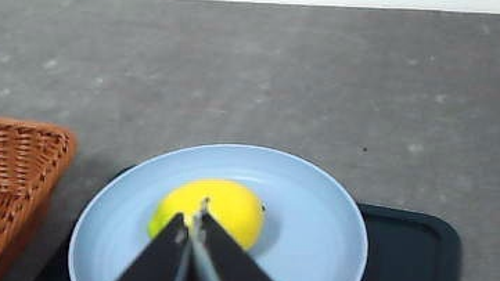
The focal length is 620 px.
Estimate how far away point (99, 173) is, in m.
0.534
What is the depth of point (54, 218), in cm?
49.3
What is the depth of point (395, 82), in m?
0.608
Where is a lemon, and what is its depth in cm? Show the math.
Position in the image: (233, 204)
Edge pixels: (158, 204), (263, 217)
Size in pixels = √((263 - 158)² + (217 - 204)²) = 106 px
Actual size ≈ 7.0 cm
Distance = focal length · actual size / size in pixels = 620 · 7.0 / 106 = 40.9 cm
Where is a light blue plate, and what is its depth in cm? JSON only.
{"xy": [310, 248], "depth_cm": 42.2}
